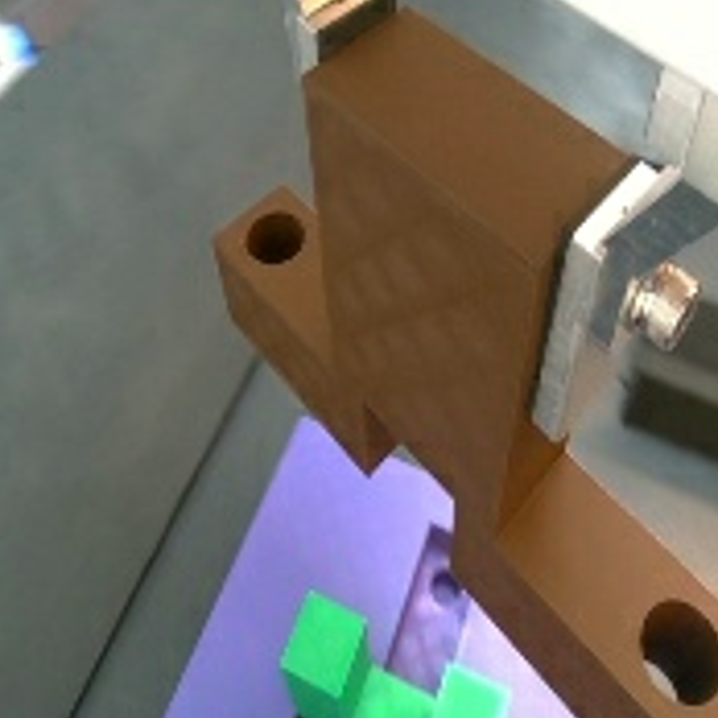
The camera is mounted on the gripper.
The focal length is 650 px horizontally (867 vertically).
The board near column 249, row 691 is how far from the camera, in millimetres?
Roughly 337 mm from the viewpoint.
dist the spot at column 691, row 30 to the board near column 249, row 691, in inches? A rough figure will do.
Best guess: 13 in.
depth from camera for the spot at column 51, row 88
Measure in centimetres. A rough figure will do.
I'd say 44 cm.
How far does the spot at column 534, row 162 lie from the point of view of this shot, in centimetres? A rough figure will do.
I'd say 12 cm.
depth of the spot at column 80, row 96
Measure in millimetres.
About 447 mm from the camera.
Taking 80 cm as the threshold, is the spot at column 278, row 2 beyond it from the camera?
No
